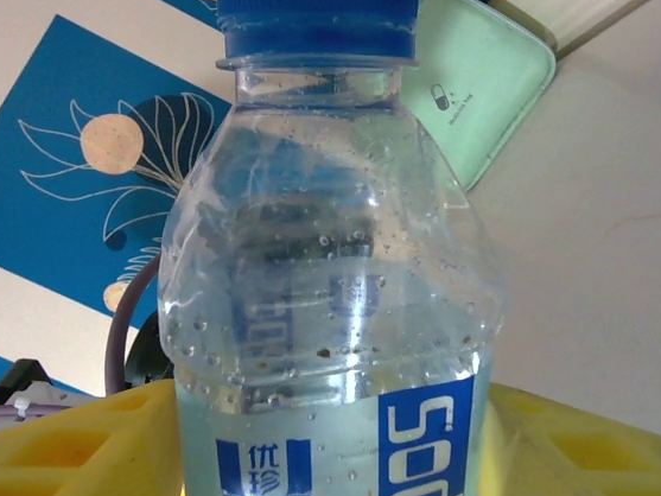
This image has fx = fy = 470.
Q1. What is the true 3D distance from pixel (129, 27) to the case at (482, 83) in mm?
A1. around 561 millimeters

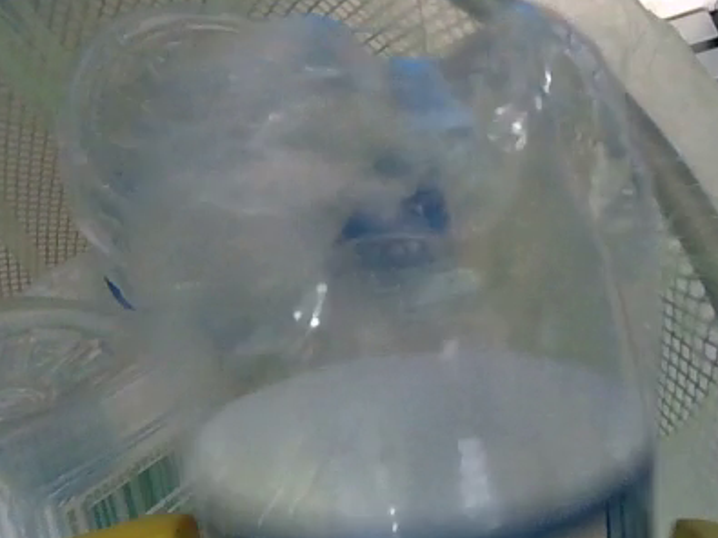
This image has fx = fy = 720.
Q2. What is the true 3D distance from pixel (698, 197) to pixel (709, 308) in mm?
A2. around 19 millimeters

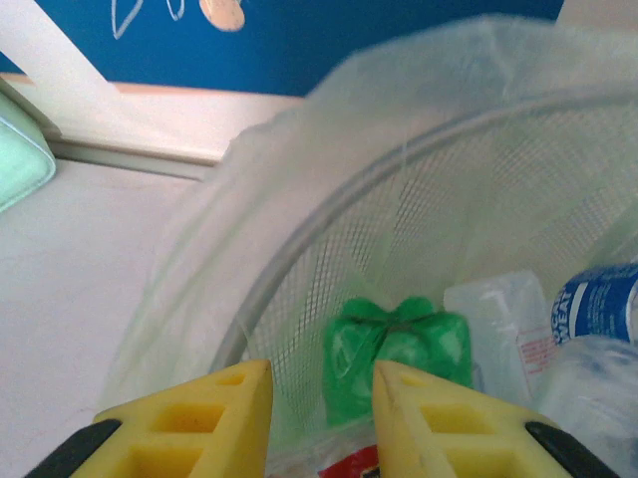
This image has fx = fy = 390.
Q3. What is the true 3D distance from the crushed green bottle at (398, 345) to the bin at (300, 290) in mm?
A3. around 53 millimeters

